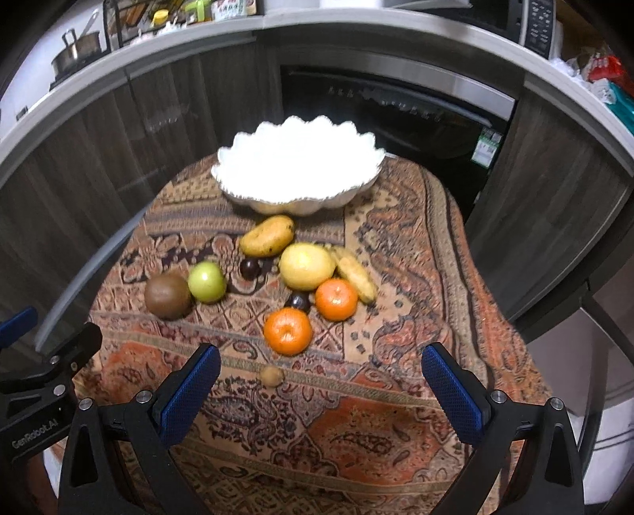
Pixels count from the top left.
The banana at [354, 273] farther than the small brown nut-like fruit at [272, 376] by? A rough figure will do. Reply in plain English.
The extra depth of the banana at [354, 273] over the small brown nut-like fruit at [272, 376] is 62 mm.
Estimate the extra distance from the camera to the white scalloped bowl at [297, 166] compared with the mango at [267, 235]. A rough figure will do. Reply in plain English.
With the mango at [267, 235] set to zero depth, the white scalloped bowl at [297, 166] sits at 131 mm.
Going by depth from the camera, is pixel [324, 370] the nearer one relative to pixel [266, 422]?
No
